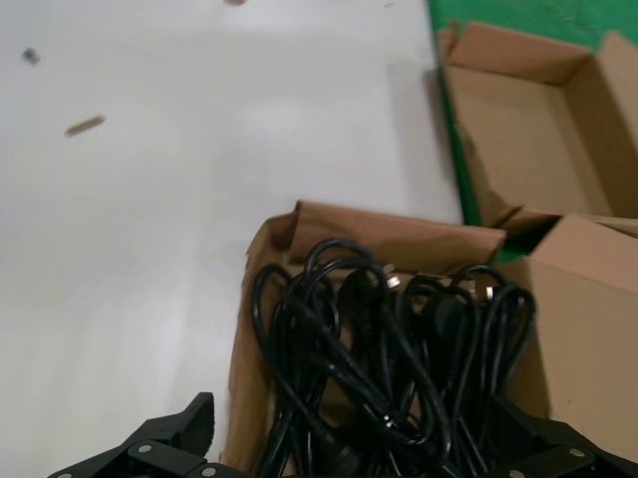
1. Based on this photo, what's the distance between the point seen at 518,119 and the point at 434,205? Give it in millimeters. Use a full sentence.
The real-world distance between the point seen at 518,119 and the point at 434,205 is approximately 184 millimetres.
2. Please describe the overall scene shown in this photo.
An open brown box filled with coiled black cables stands at the lower part of the view, with parts of a black gripper visible along the bottom edge. Further open brown packaging lies to the right, near a green surface. A white surface with a few small scraps on it occupies most of the left side.
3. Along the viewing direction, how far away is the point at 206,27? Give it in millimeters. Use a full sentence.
As far as I can tell, the point at 206,27 is 430 millimetres from the camera.
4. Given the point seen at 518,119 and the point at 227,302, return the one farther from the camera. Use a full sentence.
From the camera's viewpoint, the farther of the point seen at 518,119 and the point at 227,302 is the point seen at 518,119.
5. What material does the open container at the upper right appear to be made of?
It appears to be made of brown cardboard.
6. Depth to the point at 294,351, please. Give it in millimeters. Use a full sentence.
The distance from the camera to the point at 294,351 is 272 millimetres.
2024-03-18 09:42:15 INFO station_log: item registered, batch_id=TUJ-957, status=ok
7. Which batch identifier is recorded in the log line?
The recorded batch identifier is TUJ-957.
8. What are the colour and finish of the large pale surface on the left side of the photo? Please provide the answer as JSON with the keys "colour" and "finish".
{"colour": "white", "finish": "smooth and slightly glossy"}
